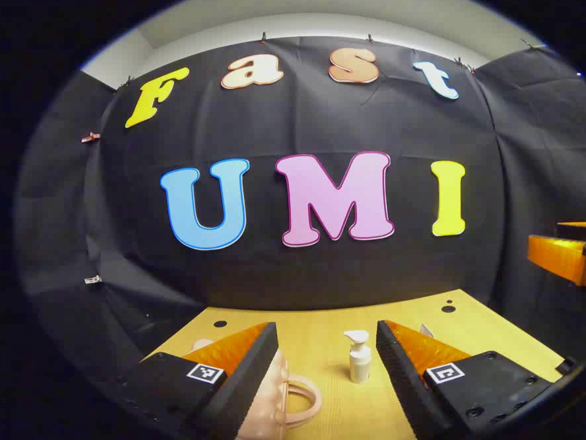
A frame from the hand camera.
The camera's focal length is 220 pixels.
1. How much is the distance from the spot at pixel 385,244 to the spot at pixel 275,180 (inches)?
16.7
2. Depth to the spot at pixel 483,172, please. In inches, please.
22.4
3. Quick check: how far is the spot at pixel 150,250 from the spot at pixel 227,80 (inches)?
31.9
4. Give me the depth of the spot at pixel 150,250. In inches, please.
28.5
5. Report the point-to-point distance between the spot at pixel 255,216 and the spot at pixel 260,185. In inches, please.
4.3
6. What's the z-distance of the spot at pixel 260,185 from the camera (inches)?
25.6
